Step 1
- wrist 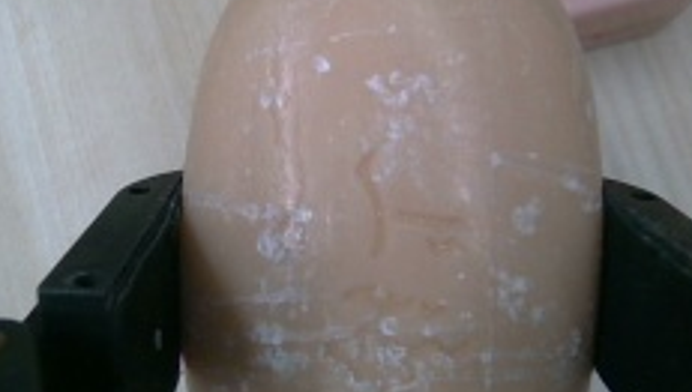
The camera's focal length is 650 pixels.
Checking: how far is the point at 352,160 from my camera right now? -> 6.8 cm
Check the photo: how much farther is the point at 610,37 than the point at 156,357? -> 9.6 cm
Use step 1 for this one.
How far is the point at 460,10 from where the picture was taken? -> 7.0 cm
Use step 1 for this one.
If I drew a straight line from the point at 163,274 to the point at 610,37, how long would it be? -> 14.1 cm
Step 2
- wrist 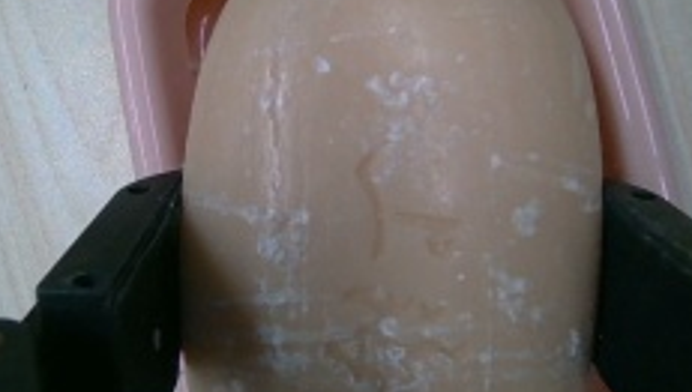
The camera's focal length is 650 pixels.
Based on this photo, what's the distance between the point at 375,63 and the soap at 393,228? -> 1.8 cm
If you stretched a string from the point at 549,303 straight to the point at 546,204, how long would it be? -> 1.1 cm
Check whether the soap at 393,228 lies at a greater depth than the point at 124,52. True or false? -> false
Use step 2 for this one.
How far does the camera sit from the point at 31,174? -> 14.3 cm
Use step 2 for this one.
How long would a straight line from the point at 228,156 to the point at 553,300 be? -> 4.0 cm
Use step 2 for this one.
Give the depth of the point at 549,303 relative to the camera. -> 7.4 cm
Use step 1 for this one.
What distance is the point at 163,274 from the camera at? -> 7.5 cm
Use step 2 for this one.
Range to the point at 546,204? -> 7.3 cm
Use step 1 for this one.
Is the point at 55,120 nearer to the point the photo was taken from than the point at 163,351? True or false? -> false
